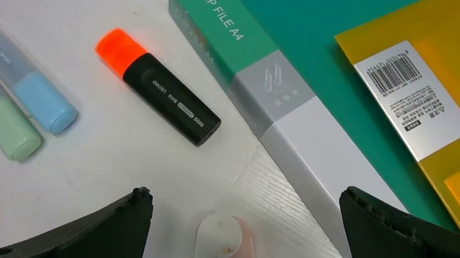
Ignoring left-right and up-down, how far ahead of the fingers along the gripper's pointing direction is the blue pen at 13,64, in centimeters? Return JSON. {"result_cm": 11.0}
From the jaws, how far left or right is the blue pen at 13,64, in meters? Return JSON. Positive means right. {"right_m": -0.166}
